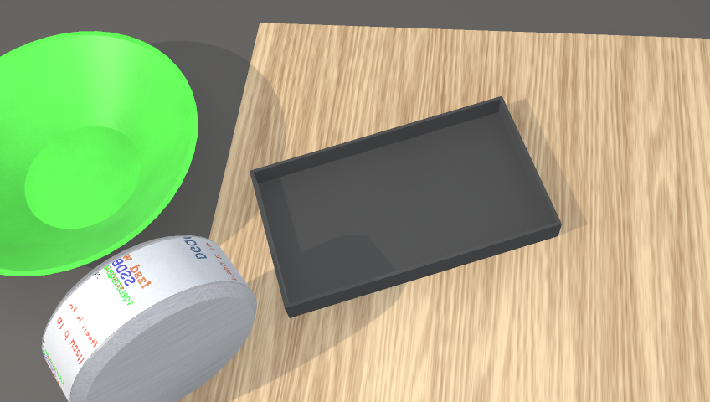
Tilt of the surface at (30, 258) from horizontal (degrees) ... 41°
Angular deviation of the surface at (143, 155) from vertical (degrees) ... 50°
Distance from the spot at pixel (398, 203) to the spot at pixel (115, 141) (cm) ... 15.7 cm
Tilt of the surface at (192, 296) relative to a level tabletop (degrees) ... 52°
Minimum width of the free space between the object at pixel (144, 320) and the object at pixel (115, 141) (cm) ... 2.9 cm
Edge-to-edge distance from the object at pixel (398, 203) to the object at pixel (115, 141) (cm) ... 3.2 cm
